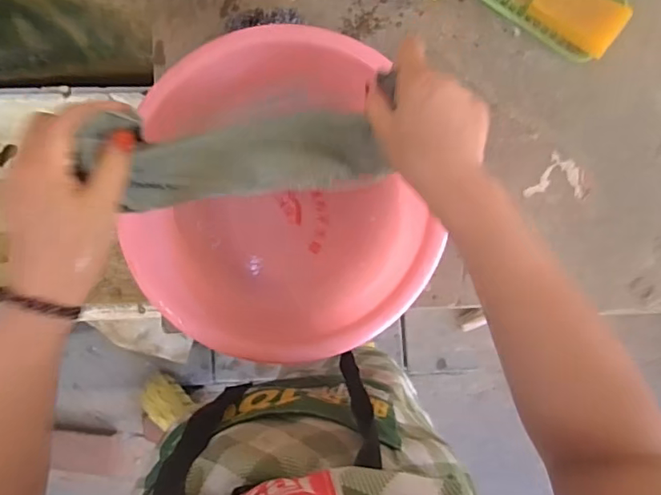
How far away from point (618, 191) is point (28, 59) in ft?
3.470

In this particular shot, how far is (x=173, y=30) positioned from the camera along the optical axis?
69.9 cm

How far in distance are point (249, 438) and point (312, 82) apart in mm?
366

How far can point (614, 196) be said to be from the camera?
2.147 feet

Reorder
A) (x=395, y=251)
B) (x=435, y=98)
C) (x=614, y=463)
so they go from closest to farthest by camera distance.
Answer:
1. (x=614, y=463)
2. (x=435, y=98)
3. (x=395, y=251)

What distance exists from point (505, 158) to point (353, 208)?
20.0 cm

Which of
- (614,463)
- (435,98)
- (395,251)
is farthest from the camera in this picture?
(395,251)

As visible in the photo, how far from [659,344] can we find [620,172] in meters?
0.910

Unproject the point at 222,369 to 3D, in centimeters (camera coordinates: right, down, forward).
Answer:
(-29.0, 32.8, 142.1)

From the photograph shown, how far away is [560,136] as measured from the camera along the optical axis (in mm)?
665

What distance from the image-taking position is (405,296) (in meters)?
0.559

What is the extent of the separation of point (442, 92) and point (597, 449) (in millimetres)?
269

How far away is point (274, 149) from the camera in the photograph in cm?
47.3

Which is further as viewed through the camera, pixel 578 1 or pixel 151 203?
pixel 578 1

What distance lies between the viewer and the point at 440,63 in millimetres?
679

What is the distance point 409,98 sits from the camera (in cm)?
41.9

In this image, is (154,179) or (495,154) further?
(495,154)

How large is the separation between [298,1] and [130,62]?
0.483 m

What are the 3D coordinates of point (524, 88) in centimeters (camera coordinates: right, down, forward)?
(24.2, -19.8, 66.9)

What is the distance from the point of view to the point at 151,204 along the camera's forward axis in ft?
1.425

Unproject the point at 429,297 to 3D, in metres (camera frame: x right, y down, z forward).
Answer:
(0.124, 0.063, 0.665)

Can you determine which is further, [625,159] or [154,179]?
[625,159]

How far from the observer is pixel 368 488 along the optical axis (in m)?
0.310
